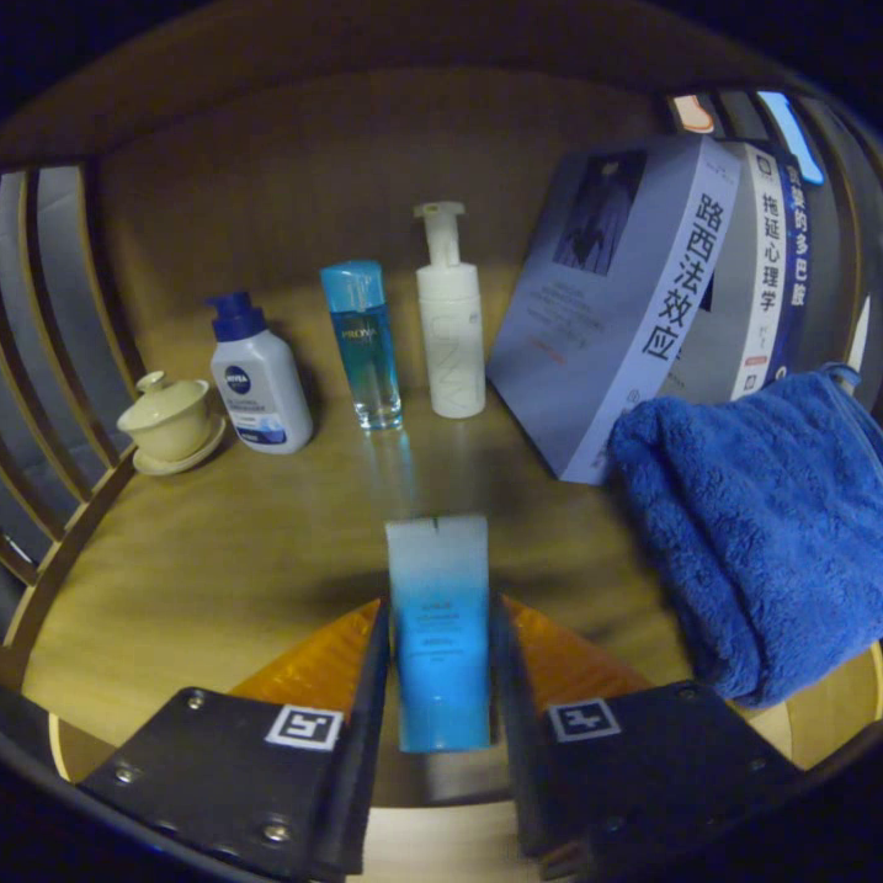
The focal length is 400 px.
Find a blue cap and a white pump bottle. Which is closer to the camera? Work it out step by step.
Blue cap: pixel (238, 320), depth ≈ 23.0 cm
White pump bottle: pixel (450, 317), depth ≈ 26.2 cm
Compare the depths: 23.0 < 26.2
Closer: blue cap
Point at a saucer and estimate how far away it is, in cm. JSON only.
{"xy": [186, 463], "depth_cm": 27.5}
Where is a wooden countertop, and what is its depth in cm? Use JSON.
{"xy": [221, 575], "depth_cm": 19.6}
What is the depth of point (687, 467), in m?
0.149
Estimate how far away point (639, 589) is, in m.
0.166
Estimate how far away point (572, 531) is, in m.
0.206
